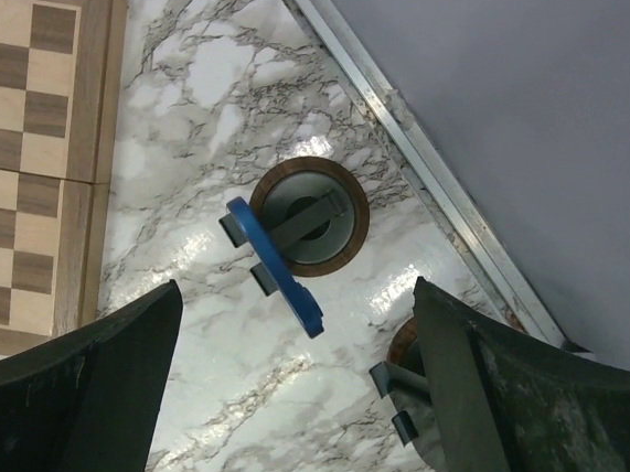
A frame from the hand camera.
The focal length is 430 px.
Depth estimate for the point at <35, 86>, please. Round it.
31 centimeters
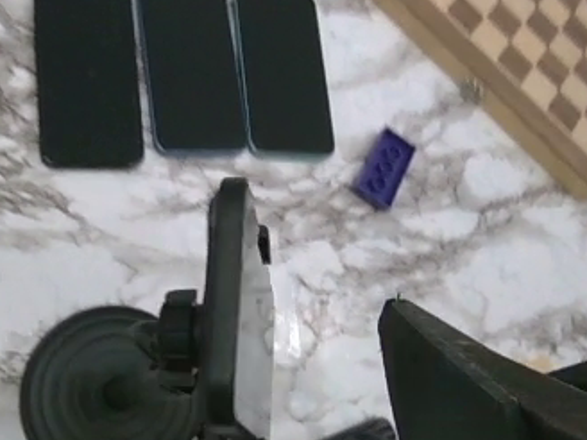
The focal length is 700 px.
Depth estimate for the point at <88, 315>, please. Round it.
42 centimeters
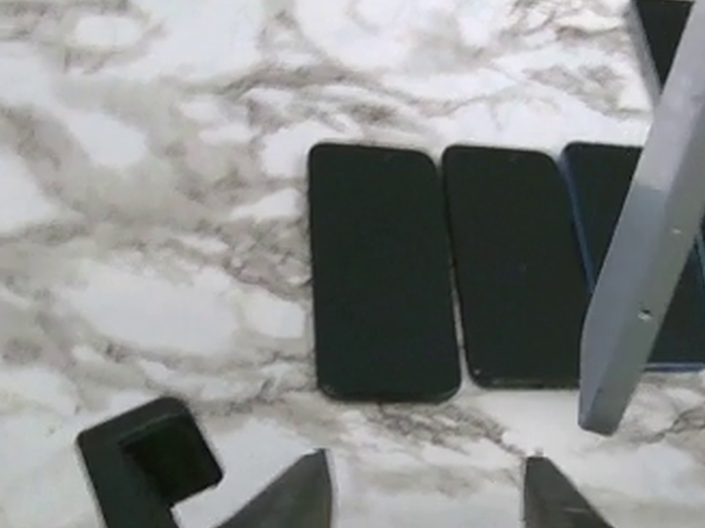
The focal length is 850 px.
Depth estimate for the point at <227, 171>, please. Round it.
46 centimeters
